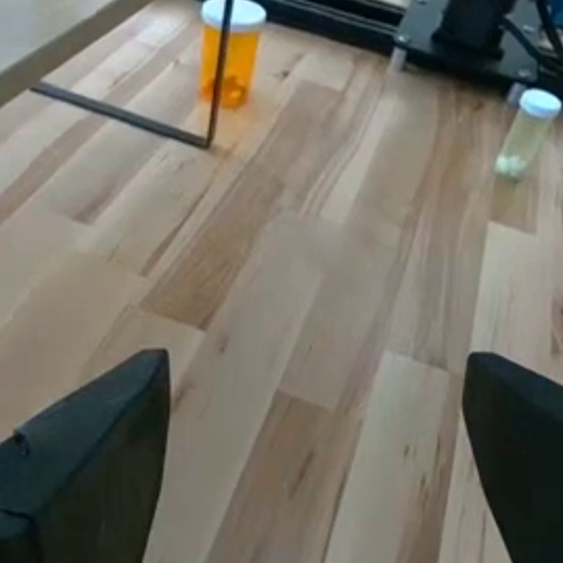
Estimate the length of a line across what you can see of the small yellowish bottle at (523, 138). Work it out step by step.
Physical size ≈ 6.4 cm
Edge pixels: (505, 175), (546, 93)
Apparent size = √((546 − 505)² + (175 − 93)²) = 92 px
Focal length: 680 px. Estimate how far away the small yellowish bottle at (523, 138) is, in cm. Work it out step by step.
Distance from the camera = focal length × physical size ÷ apparent size = 680 × 6.4 ÷ 92 = 47.3 cm
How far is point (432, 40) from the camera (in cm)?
60.7
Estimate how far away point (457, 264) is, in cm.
42.1
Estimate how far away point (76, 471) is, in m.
0.07
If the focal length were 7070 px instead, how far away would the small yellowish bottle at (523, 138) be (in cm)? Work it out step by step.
Distance from the camera = focal length × physical size ÷ apparent size = 7070 × 6.4 ÷ 92 = 491.8 cm
